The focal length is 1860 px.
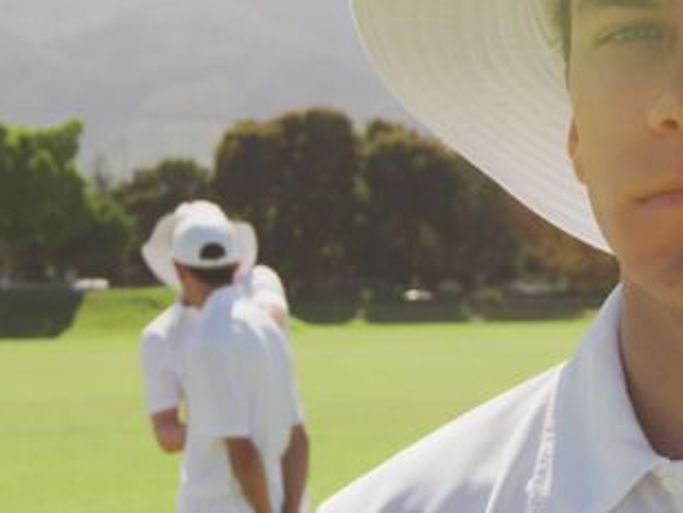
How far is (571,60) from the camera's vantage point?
2.24 meters

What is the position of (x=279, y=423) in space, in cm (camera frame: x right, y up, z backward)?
(-28, -76, -861)

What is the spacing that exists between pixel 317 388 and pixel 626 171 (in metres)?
33.7

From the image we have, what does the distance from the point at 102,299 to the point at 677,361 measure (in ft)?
249

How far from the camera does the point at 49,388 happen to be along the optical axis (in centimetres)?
3821

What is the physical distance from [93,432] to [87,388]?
1038cm

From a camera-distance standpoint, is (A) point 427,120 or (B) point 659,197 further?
(A) point 427,120

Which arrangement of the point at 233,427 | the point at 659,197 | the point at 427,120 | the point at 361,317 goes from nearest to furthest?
the point at 659,197 → the point at 427,120 → the point at 233,427 → the point at 361,317

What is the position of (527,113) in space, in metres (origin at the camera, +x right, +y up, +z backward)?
(0.29, 0.22, -2.86)

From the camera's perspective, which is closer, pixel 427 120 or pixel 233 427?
pixel 427 120

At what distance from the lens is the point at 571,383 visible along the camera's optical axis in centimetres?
214

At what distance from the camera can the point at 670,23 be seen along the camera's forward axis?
208cm

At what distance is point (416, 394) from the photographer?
3321 cm

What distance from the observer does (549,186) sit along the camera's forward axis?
289 centimetres

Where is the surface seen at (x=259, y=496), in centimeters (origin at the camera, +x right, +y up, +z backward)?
(-36, -108, -849)

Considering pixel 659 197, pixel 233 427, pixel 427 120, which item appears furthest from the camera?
pixel 233 427

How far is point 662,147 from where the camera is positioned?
202 centimetres

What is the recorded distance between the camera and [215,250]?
8.81 meters

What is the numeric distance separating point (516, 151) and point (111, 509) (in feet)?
54.3

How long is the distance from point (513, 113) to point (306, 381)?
1376 inches

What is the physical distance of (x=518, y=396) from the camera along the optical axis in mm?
2268

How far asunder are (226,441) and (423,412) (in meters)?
20.9
